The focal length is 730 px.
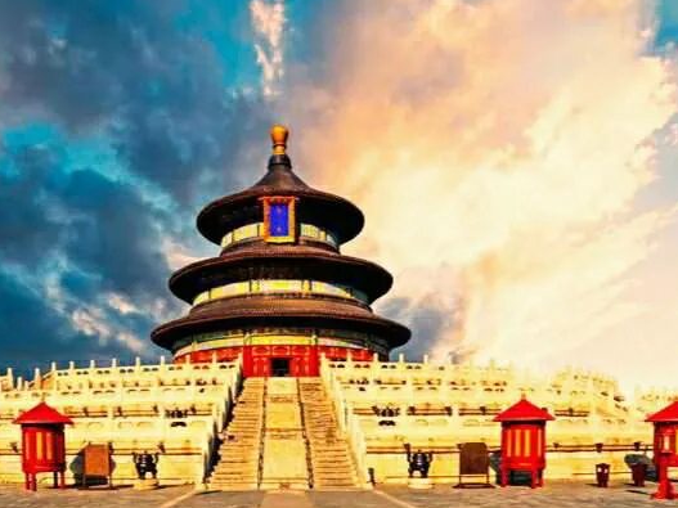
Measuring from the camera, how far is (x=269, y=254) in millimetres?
49772

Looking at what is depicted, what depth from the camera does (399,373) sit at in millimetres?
34844

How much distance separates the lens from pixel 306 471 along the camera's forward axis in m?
24.5

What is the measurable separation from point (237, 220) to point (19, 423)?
111ft

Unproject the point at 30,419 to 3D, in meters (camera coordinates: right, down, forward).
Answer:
(-10.07, 5.43, 23.35)

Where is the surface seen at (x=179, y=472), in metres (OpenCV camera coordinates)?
(-5.56, 7.56, 25.36)

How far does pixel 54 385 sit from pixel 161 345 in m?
17.1

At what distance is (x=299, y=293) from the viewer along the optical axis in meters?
50.5

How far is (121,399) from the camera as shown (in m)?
29.6

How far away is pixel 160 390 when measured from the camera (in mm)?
29896

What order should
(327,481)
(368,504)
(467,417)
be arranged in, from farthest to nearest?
(467,417) > (327,481) > (368,504)

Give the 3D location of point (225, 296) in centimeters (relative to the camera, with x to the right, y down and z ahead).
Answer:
(-813, 306, 5162)

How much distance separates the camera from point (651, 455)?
1093 inches

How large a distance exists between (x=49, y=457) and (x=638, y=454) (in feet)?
67.6

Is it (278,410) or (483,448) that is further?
(278,410)

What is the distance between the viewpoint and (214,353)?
47012mm

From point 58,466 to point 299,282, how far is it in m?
28.7

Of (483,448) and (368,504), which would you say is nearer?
(368,504)

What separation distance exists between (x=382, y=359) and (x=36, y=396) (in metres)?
26.3

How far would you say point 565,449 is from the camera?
27.2m

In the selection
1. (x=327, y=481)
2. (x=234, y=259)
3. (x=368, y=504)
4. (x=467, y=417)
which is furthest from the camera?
(x=234, y=259)

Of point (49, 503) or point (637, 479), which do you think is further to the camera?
point (637, 479)

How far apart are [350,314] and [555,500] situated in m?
28.1
